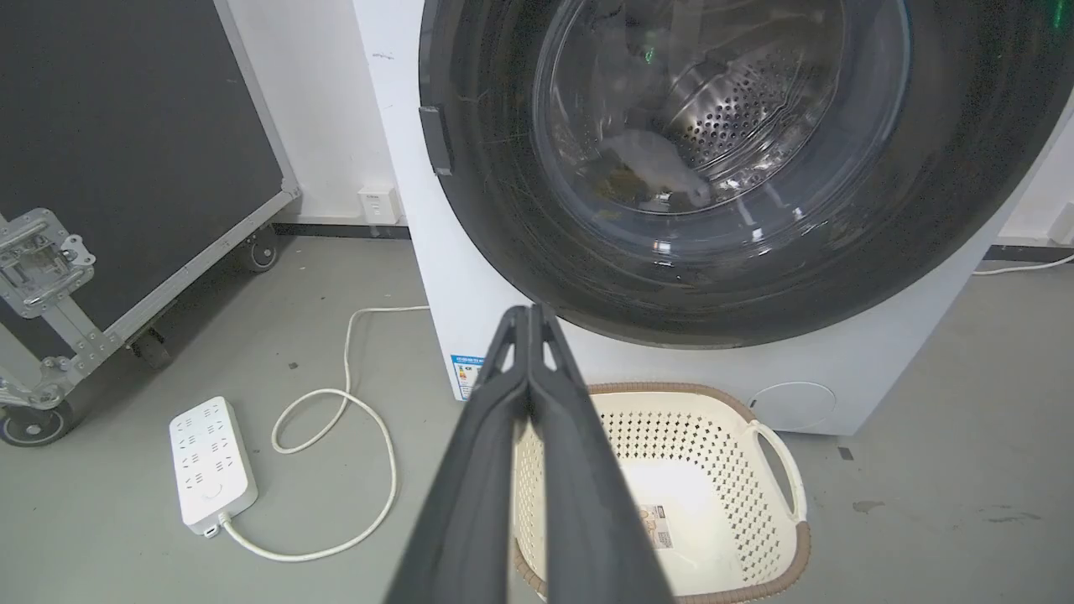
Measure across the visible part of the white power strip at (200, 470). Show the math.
Actual size ≈ 10.8 cm
Endpoints: (176, 478), (246, 457)
Size in pixels = √((246 − 176)² + (478 − 457)²) = 73 px
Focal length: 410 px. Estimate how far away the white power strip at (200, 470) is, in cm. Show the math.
Distance from the camera = focal length × actual size ÷ size in pixels = 410 × 10.8 ÷ 73 = 60.7 cm
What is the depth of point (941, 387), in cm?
67.0
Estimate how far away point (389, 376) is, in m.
0.77
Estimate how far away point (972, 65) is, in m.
0.27
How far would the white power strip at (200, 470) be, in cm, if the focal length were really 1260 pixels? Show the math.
Distance from the camera = focal length × actual size ÷ size in pixels = 1260 × 10.8 ÷ 73 = 186.4 cm
